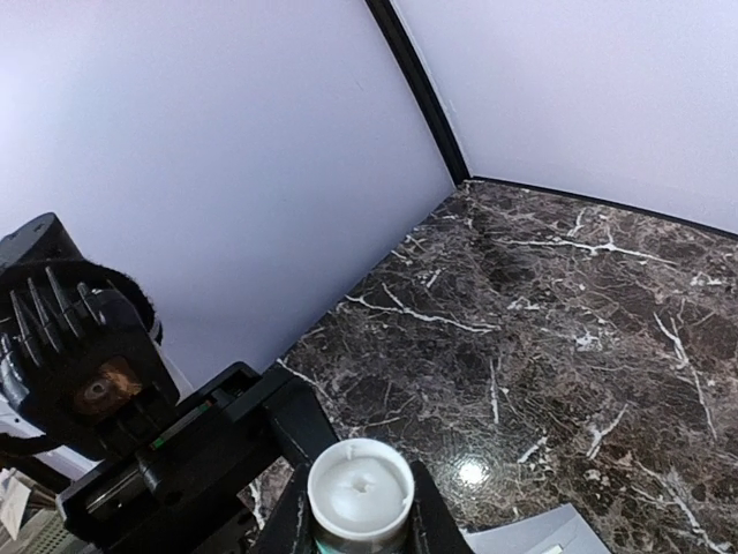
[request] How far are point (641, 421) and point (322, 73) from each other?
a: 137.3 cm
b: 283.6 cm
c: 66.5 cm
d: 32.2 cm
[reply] c: 66.5 cm
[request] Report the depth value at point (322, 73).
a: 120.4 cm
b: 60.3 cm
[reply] b: 60.3 cm
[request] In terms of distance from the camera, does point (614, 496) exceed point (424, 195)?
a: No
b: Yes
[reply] a: No
